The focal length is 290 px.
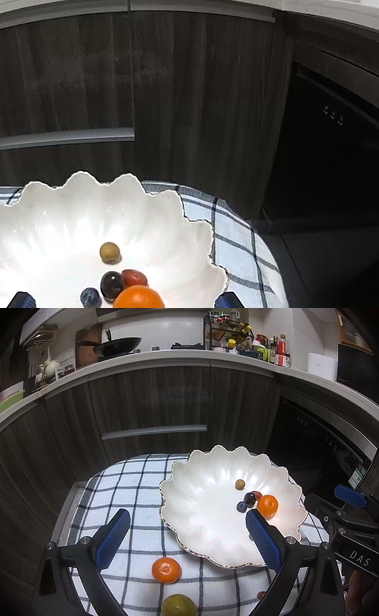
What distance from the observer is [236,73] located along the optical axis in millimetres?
726

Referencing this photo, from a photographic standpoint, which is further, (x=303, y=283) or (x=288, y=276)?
(x=288, y=276)

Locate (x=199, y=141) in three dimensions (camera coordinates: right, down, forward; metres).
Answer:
(0.028, -0.035, 0.805)

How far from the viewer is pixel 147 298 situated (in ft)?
0.739

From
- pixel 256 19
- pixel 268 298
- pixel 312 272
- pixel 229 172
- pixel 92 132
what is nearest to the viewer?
pixel 268 298

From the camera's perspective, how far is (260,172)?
88.9 cm

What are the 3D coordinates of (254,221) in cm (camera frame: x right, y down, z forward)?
(22.8, 22.0, 95.8)

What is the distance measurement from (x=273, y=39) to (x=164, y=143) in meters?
0.412

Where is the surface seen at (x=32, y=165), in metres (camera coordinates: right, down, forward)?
(-0.440, 0.018, 0.736)

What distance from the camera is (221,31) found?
2.189 feet

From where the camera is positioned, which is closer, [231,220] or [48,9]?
[231,220]

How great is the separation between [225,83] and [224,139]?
16.2 cm

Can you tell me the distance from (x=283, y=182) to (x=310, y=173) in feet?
0.451

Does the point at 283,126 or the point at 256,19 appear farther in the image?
the point at 283,126

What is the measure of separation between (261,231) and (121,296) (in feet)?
2.473

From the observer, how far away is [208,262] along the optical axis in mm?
248

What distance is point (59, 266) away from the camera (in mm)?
284

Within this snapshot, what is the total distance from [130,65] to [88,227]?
461 millimetres

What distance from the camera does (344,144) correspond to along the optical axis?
51.7 centimetres

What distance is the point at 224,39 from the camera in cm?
67.8

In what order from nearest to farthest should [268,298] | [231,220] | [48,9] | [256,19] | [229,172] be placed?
[268,298]
[231,220]
[48,9]
[256,19]
[229,172]

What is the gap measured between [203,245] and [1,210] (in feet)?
0.773

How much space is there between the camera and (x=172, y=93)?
0.725m
